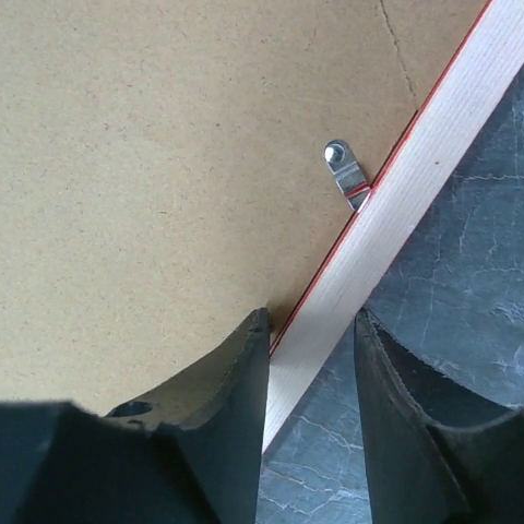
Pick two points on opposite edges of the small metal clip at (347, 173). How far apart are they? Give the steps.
Actual span ≈ 2.2 cm
Edge pixels: (331, 141), (362, 203)
Apparent span = √((362 − 331)² + (203 − 141)²) = 69 px
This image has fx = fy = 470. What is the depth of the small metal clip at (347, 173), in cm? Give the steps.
Distance from the camera = focal length × actual span ÷ apparent span = 470 × 2.2 ÷ 69 = 15.0 cm
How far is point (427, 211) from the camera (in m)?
0.150
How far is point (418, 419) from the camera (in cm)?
6.5
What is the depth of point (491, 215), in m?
0.148
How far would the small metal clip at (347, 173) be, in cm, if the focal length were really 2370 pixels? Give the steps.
Distance from the camera = focal length × actual span ÷ apparent span = 2370 × 2.2 ÷ 69 = 75.6 cm
